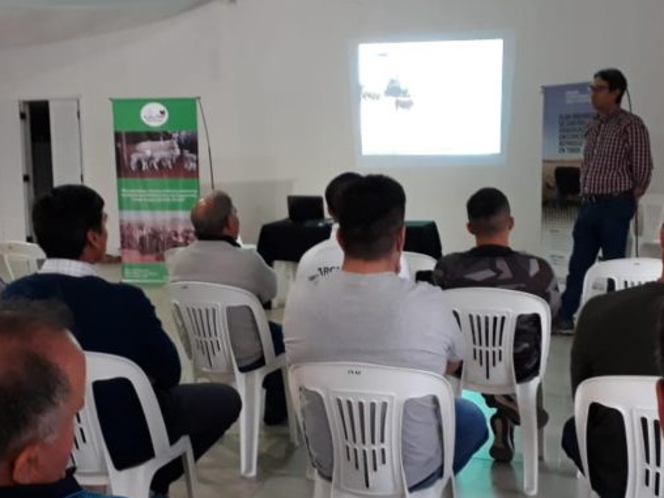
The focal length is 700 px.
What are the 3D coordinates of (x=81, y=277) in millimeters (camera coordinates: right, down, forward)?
(-703, 81, 2001)

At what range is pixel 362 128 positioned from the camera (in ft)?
23.4

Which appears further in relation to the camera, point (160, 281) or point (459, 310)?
point (160, 281)

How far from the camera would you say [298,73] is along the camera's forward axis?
291 inches

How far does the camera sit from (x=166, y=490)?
2.38 metres

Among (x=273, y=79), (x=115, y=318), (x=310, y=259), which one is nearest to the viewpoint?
(x=115, y=318)

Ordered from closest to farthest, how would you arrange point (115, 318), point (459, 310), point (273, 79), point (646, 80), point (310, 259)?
point (115, 318) < point (459, 310) < point (310, 259) < point (646, 80) < point (273, 79)

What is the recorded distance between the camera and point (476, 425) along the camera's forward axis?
2139mm

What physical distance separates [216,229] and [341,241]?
4.27ft

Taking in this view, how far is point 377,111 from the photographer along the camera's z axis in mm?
6953

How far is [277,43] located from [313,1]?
572 millimetres

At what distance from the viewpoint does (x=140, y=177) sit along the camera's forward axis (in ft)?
22.5

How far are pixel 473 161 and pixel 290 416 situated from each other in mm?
4294

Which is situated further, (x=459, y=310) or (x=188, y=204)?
(x=188, y=204)

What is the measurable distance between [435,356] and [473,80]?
5.06 meters

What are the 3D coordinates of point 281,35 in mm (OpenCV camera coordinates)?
(-528, -2253, 7412)

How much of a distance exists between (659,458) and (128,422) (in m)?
1.45

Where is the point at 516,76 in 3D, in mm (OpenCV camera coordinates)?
(1774, -1655, 6590)

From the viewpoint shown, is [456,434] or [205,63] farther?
[205,63]

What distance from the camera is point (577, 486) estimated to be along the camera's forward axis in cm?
269

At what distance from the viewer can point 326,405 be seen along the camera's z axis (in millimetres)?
1877

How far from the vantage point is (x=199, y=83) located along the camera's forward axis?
788 cm

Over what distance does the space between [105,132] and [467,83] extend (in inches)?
173
